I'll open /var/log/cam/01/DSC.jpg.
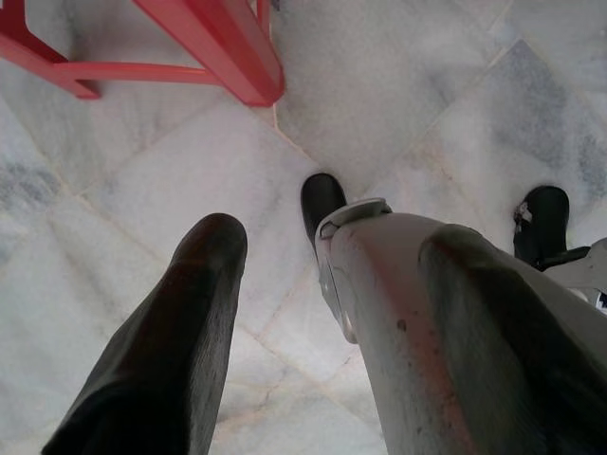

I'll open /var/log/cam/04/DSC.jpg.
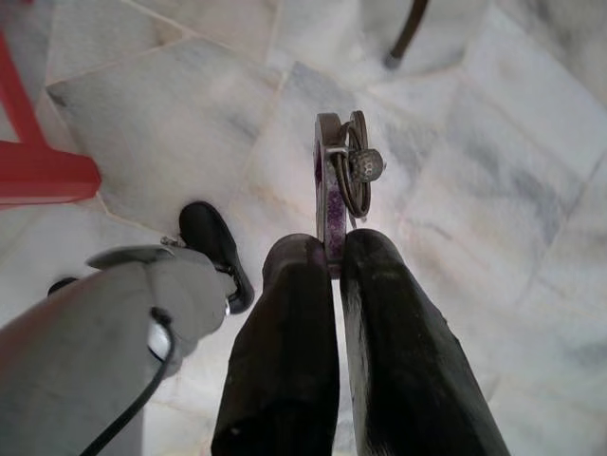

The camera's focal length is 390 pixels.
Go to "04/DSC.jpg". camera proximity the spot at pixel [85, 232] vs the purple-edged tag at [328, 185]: The purple-edged tag at [328, 185]
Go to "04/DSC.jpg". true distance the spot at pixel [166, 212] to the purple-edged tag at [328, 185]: 22.2 in
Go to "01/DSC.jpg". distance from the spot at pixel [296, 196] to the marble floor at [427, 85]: 10.2 in
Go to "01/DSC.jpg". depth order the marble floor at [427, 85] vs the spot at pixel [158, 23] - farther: The marble floor at [427, 85]
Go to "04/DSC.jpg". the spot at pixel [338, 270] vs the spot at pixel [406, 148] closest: The spot at pixel [338, 270]
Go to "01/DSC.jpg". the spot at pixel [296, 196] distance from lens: 23.9 in
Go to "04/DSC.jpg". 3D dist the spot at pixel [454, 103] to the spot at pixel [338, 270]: 24.9 in
